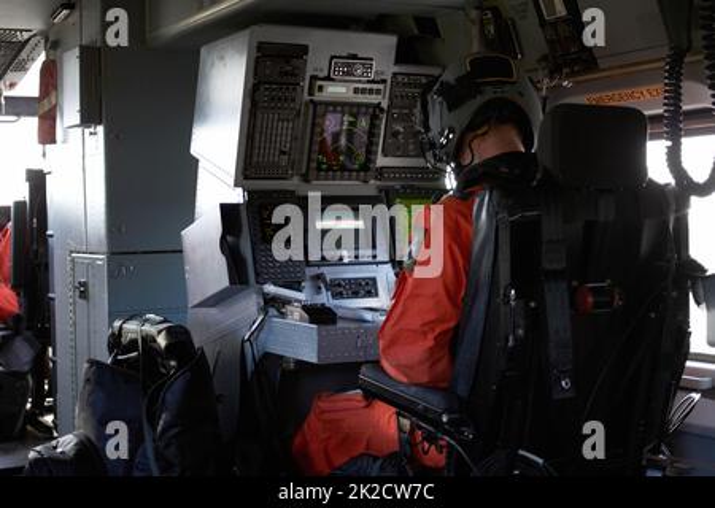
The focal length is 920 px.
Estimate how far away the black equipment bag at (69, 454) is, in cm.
390.4
